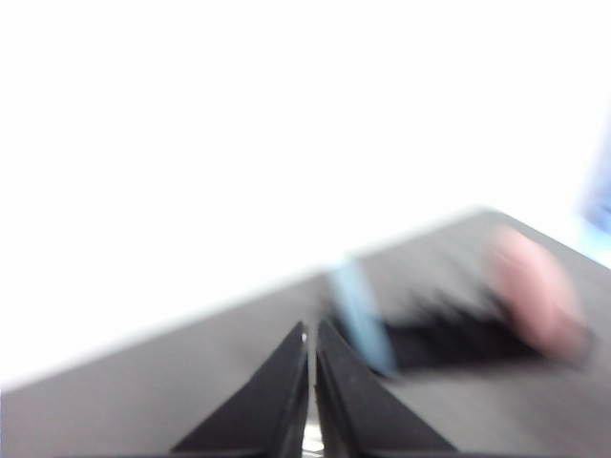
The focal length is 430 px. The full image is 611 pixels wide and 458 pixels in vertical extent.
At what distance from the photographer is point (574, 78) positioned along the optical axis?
1.189 meters

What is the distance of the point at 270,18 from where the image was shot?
670 mm

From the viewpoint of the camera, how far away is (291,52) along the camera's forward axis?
717mm

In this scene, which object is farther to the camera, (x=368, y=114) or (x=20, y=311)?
(x=368, y=114)

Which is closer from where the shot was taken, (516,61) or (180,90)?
(180,90)

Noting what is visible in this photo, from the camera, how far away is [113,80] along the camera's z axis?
0.587 metres

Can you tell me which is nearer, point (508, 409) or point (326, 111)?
point (508, 409)

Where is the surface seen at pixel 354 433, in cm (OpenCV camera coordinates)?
(0.6, 3.4, 7.2)

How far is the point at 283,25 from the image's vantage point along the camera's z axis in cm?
68.6

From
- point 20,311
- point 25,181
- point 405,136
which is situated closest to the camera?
point 25,181

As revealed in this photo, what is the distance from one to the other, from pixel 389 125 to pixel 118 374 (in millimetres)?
700

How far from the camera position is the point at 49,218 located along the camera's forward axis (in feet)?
2.068

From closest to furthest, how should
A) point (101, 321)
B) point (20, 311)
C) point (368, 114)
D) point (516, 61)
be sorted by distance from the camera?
point (20, 311) < point (101, 321) < point (368, 114) < point (516, 61)

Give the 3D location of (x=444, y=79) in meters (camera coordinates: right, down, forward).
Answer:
(0.273, -0.322, 0.941)

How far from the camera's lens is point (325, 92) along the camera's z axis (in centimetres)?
79.1

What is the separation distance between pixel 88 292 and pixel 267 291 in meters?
0.336

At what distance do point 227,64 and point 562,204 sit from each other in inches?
46.07

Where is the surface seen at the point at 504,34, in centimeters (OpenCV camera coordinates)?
(41.5, -43.1, 96.9)

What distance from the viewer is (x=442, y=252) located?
3.345 ft

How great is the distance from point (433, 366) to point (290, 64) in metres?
0.564

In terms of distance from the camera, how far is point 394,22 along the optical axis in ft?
2.616

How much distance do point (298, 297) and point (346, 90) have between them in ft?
1.381

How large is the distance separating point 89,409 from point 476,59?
1.006 metres
